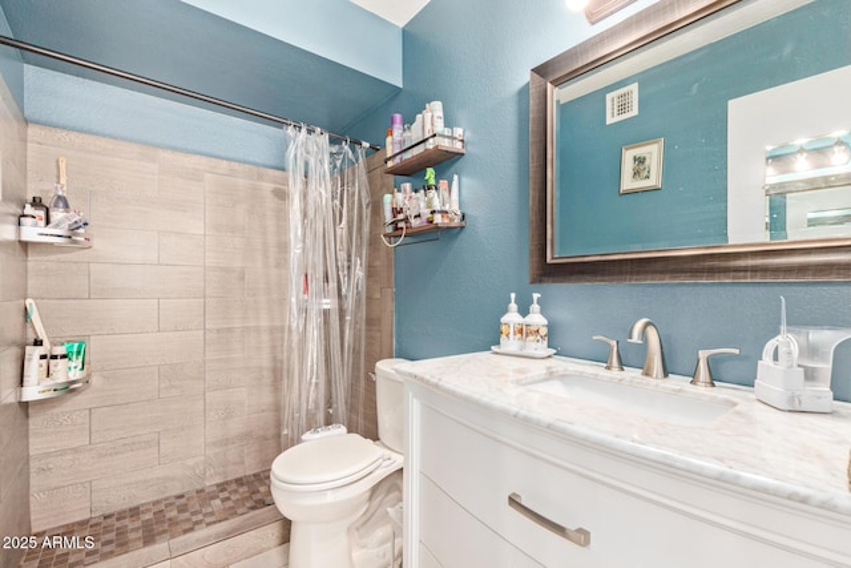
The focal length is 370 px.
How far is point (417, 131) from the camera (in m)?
1.716
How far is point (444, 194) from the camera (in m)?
1.625
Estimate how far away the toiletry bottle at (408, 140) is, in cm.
180.3
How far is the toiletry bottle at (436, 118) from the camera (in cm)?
161.8
